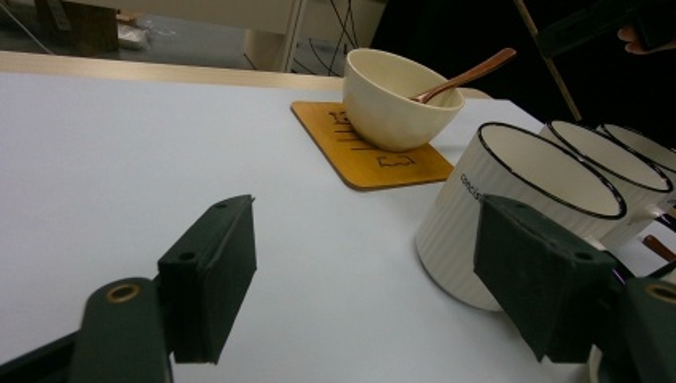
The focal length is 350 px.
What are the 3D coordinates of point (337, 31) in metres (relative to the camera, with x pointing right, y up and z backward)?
(0.005, 0.778, -1.674)

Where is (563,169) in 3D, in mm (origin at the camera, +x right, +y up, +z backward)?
(150, 14, -226)

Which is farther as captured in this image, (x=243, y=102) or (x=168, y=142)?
(x=243, y=102)

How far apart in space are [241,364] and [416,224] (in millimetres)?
168

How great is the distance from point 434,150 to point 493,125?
0.506 feet

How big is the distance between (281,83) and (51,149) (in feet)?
0.905

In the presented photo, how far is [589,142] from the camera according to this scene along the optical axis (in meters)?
0.276

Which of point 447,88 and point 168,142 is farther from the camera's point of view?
point 447,88

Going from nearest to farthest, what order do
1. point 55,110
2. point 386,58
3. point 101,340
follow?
1. point 101,340
2. point 55,110
3. point 386,58

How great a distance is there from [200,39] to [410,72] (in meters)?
2.101

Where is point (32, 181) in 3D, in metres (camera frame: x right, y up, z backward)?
(-0.174, 0.006, -0.196)

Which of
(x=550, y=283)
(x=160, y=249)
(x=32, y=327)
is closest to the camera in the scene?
(x=550, y=283)

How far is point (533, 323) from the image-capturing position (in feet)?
0.245

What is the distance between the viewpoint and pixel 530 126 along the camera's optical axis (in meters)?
0.562

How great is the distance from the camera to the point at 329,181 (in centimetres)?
28.4

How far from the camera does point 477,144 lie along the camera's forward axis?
195 mm

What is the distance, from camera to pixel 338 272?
0.705 feet

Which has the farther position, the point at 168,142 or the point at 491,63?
the point at 491,63

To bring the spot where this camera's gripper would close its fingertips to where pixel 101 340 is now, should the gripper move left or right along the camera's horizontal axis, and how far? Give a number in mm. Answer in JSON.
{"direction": "left", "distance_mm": 44}

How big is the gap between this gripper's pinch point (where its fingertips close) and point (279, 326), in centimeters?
9.8

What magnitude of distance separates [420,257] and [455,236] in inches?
1.74

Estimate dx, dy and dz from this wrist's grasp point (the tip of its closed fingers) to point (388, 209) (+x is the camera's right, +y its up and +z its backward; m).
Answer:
(0.031, -0.008, -0.166)

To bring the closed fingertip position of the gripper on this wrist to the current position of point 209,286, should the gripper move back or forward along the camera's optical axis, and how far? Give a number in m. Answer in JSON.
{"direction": "back", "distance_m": 0.047}

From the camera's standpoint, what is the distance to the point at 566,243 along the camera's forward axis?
2.79 inches

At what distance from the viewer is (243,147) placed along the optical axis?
0.926ft

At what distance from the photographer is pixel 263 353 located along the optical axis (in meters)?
0.164

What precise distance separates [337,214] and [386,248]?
1.70 inches
